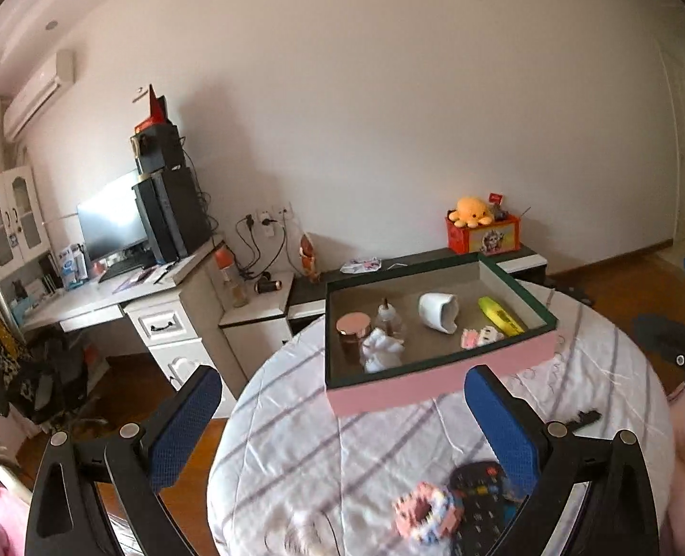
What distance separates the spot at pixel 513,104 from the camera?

Roughly 114.9 cm from the viewpoint.

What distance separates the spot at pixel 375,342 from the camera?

Roughly 33.9 cm from the viewpoint.

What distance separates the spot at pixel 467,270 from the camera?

Roughly 48.9 cm from the viewpoint.

